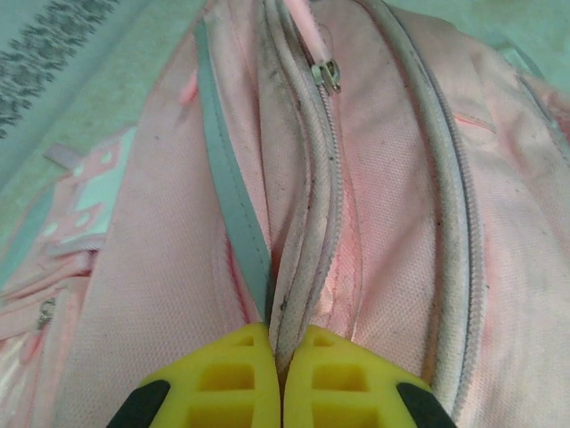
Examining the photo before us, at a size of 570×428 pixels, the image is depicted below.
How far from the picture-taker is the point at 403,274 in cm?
9.3

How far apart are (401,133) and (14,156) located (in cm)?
60.1

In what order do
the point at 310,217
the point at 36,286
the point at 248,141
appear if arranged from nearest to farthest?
the point at 310,217
the point at 248,141
the point at 36,286

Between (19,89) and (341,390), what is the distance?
0.64 meters

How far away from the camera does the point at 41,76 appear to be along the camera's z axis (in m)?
0.54

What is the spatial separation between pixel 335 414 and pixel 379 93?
103mm

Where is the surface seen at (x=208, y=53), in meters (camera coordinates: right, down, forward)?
(-0.030, -0.069, 0.149)

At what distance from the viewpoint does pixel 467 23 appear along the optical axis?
1.241 feet

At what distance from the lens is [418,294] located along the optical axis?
90 millimetres

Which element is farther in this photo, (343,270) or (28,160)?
(28,160)

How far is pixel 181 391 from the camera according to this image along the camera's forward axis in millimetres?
61

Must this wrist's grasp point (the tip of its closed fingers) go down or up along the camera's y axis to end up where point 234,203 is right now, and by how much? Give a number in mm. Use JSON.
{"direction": "up", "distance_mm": 38}

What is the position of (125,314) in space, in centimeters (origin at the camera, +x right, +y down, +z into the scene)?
(-6.2, 3.9, 14.0)

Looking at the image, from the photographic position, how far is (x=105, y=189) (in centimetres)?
24.7

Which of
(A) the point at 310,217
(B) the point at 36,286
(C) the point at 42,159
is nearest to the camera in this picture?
(A) the point at 310,217

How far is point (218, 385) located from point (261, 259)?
0.118 feet

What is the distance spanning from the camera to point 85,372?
0.14 meters

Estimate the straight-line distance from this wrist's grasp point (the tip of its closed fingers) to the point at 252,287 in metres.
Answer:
0.02

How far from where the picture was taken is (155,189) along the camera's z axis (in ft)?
0.54

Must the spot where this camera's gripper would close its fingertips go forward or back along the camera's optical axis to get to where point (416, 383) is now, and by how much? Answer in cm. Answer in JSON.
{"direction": "back", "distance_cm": 3.0}

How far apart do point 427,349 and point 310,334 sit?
0.03 meters

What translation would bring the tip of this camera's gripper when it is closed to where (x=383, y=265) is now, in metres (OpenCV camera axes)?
(0.028, -0.021, 0.004)

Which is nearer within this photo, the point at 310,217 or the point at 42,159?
the point at 310,217

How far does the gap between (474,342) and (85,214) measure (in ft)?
0.79

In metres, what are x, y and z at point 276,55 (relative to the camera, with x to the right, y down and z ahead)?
(-0.001, -0.054, 0.118)

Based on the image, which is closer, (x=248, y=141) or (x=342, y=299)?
(x=342, y=299)

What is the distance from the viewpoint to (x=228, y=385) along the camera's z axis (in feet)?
0.24
